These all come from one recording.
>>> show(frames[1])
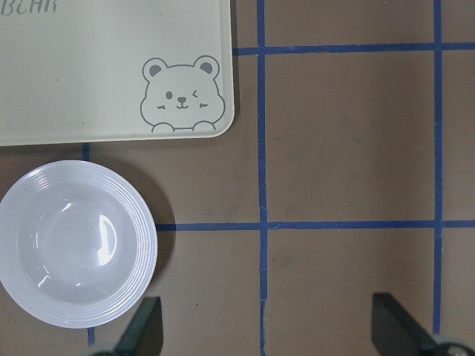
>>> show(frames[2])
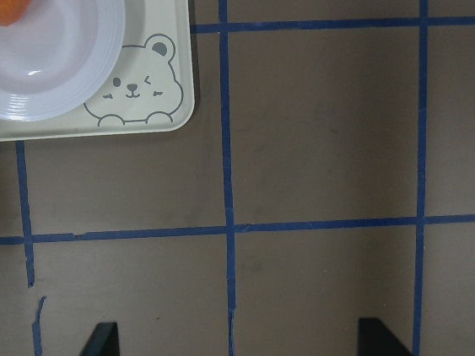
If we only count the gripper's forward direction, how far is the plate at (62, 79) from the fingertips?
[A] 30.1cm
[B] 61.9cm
A
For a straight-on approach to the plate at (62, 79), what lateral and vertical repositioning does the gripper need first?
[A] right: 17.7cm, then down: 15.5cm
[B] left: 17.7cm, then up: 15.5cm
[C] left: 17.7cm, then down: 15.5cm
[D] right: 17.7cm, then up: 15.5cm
B
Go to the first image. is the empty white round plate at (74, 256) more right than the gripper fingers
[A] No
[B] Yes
A
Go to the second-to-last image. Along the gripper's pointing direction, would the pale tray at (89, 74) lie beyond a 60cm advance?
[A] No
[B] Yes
A
